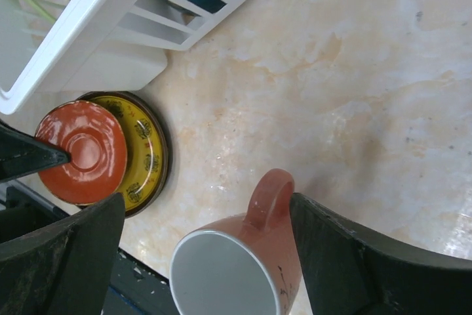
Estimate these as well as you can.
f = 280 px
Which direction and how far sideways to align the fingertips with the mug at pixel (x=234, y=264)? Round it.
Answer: 2 cm to the right or so.
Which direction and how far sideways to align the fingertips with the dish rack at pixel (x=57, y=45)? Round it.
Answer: 9 cm to the left or so.
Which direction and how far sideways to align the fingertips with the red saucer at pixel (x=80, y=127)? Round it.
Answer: 15 cm to the left or so.
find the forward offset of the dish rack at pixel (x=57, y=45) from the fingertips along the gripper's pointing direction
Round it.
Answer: 8 cm more.
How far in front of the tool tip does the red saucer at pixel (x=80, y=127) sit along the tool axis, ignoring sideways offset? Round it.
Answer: About 16 cm, forward only.
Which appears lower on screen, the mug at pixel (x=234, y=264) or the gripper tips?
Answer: The mug at pixel (x=234, y=264) is lower in the frame.
